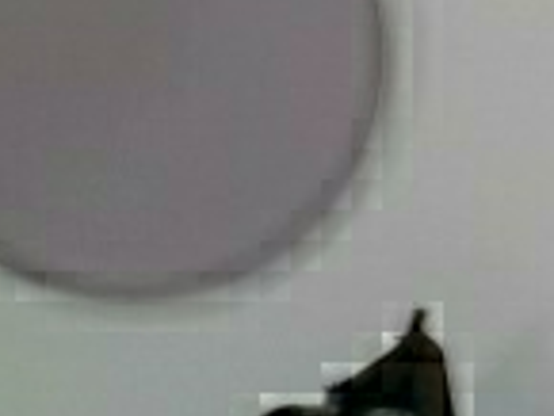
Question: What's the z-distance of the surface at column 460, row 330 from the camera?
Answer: 58.5 cm

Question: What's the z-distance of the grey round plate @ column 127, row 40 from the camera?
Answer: 56.3 cm

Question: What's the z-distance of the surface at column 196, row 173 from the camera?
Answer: 57.2 cm

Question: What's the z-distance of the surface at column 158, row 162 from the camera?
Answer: 57.1 cm

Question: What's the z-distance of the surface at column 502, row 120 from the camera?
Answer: 58.2 cm

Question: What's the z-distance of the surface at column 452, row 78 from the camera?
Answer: 58.2 cm

